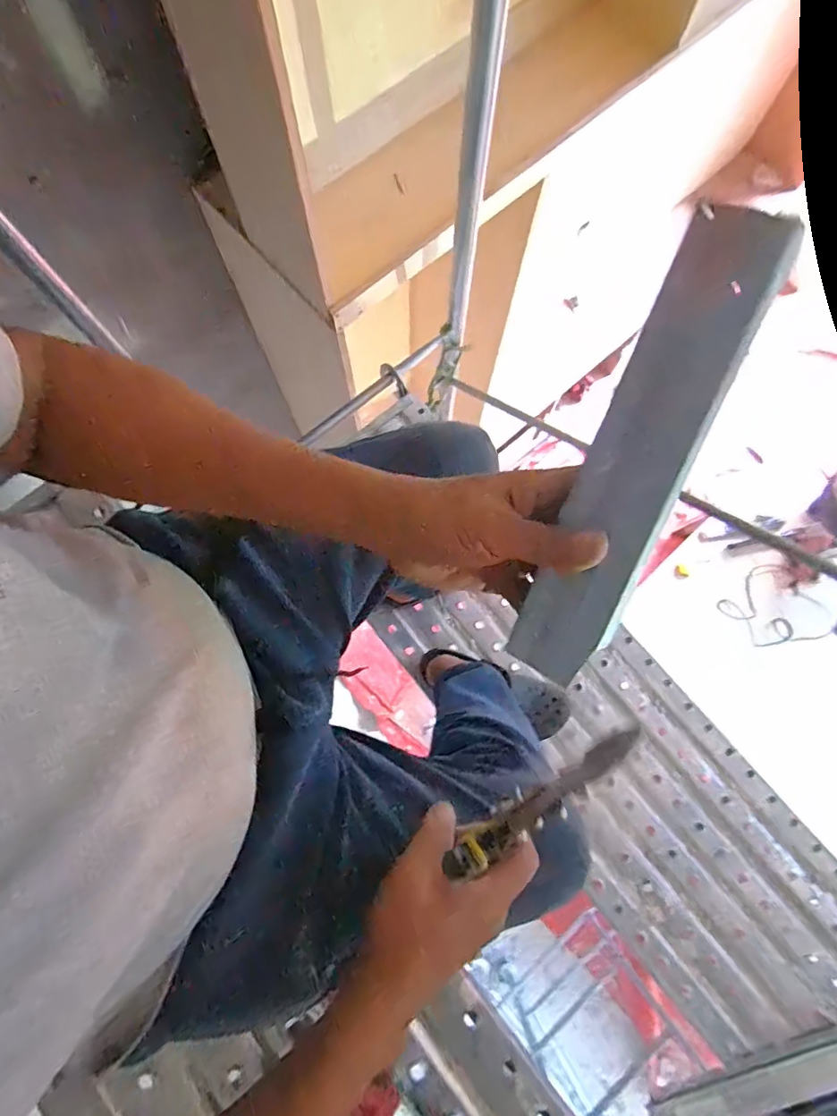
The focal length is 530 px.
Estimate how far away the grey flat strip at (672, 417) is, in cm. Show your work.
Endpoints: (759, 210), (533, 667)
Real size ≈ 26.7 cm
Size in the image = √((759 − 533)² + (667 − 210)²) = 510 px
Distance = focal length × real size / size in the image = 530 × 26.7 / 510 = 27.7 cm
